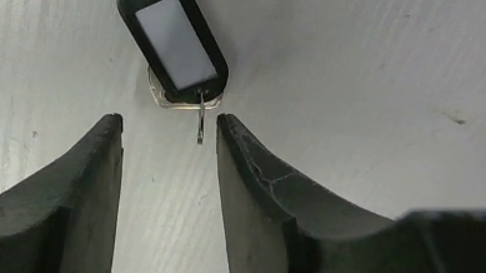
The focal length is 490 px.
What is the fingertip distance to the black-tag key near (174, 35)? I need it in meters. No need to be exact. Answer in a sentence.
The Euclidean distance from the gripper fingertips to the black-tag key near (174, 35) is 0.03 m.
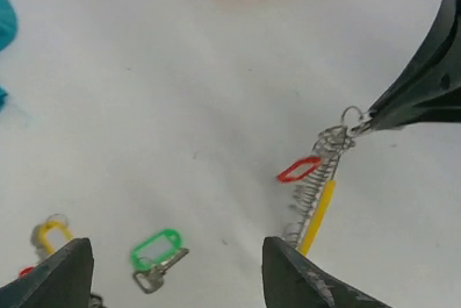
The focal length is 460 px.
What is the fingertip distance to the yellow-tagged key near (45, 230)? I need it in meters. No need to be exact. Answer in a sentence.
The Euclidean distance from the gripper fingertips to the yellow-tagged key near (45, 230) is 0.26 m.
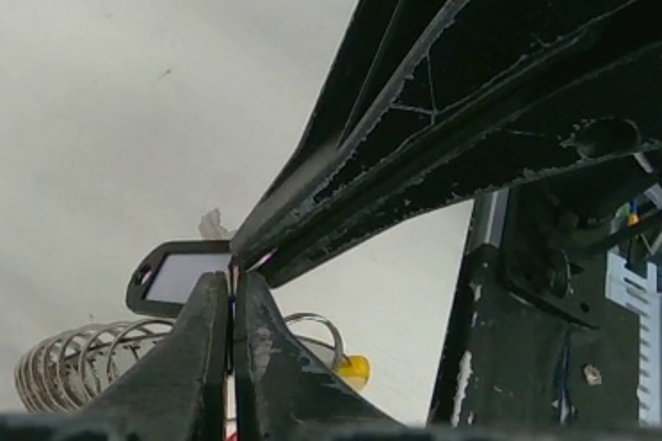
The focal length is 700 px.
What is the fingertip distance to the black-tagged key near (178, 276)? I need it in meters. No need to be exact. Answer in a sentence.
The Euclidean distance from the gripper fingertips to the black-tagged key near (178, 276) is 0.04 m.
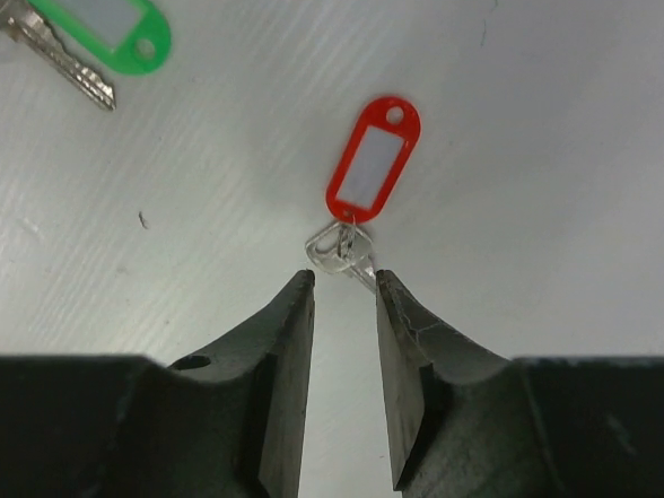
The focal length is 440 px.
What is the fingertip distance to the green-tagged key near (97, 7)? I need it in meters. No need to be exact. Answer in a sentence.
The Euclidean distance from the gripper fingertips to the green-tagged key near (97, 7) is 0.11 m.
